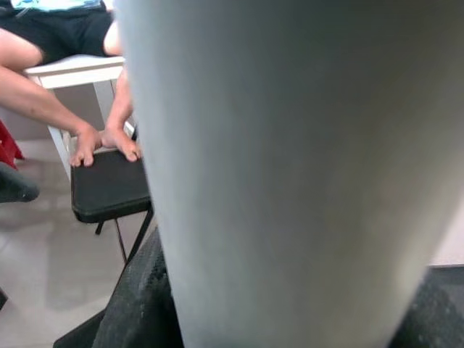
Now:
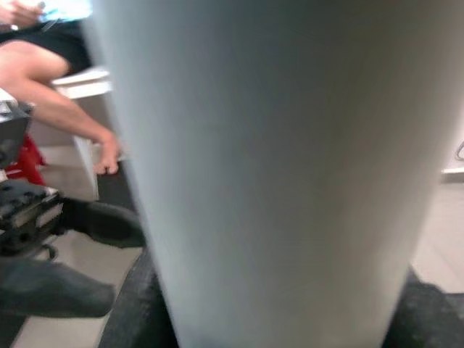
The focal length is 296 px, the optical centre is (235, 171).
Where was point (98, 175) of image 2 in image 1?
[72, 167]
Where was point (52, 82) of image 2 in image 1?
[25, 70]
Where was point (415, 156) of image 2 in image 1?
out of view
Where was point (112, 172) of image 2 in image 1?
[87, 165]
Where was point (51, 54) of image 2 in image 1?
[24, 42]
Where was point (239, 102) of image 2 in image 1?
out of view
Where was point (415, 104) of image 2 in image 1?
out of view
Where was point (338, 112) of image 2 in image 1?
out of view
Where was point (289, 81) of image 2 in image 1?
out of view
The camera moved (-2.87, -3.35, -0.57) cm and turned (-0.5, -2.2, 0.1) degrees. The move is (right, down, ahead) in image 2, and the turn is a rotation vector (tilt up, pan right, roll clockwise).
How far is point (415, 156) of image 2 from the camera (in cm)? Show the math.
In image 1: out of view, so can't triangulate
Estimated depth ≈ 5.5 cm
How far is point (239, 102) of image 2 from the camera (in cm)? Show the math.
In image 1: out of view, so can't triangulate
Estimated depth ≈ 5.0 cm
